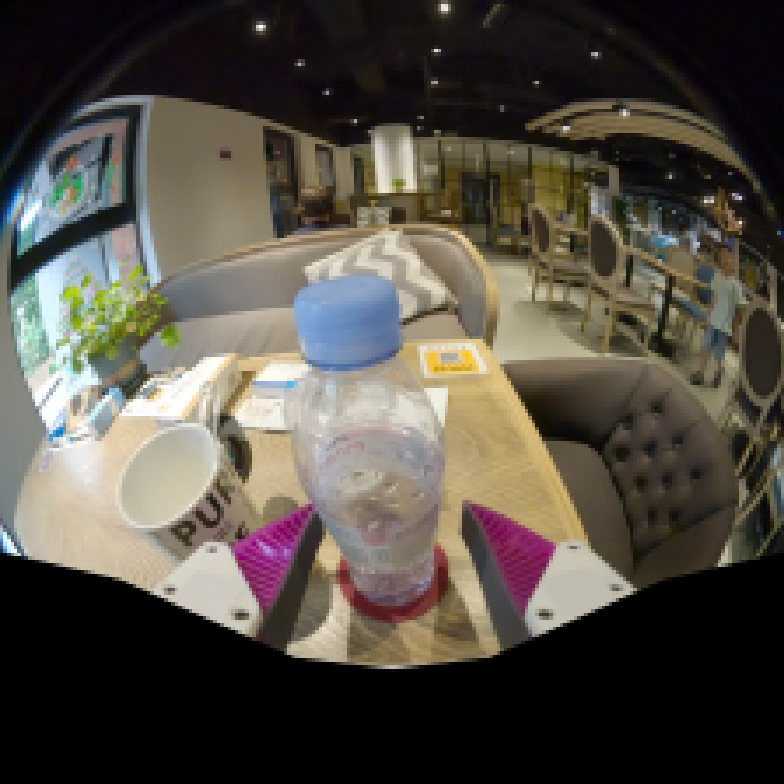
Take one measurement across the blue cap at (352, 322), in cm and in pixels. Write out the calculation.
Physical span: about 2.9 cm
Endpoints: (299, 327), (397, 319)
Span in the image = sqrt((397 - 299)^2 + (327 - 319)^2) = 98 px
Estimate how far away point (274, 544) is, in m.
0.10
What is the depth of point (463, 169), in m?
4.79
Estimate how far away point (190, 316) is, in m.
1.41
